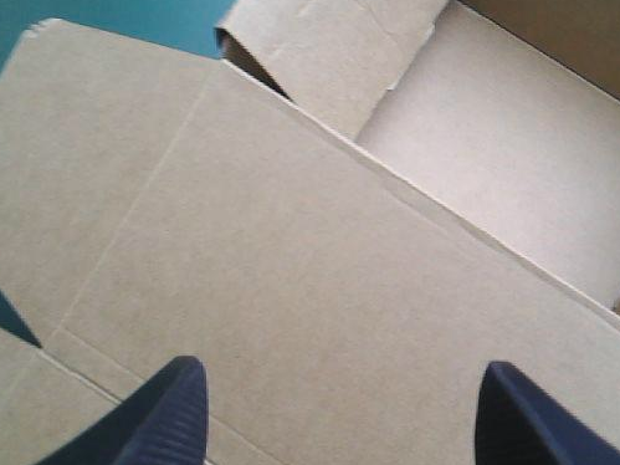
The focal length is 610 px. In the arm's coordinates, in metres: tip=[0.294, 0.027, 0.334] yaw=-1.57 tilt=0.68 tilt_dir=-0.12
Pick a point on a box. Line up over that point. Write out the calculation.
Box: pixel (154, 207)
Where the gripper would land: (293, 425)
Error right in the image ~ -0.080 m
Error up in the image ~ 0.109 m
Image right, in the arm's axes = (cos(yaw), sin(yaw)) = (cos(-1.57), sin(-1.57)) = (0.001, -1.000)
Image up, in the arm's axes = (-sin(yaw), cos(yaw)) = (1.000, 0.001)
Move = error right * image right + error up * image up = -0.080 * (0.001, -1.000) + 0.109 * (1.000, 0.001) = (0.109, 0.080) m
Goal = tip + move = (0.294, 0.027) + (0.109, 0.080) = (0.403, 0.107) m
Distance to move = sqrt(0.109**2 + 0.080**2) = 0.135 m
Lined up before moving (within 0.02 m)? 0.135 >= 0.02, so no
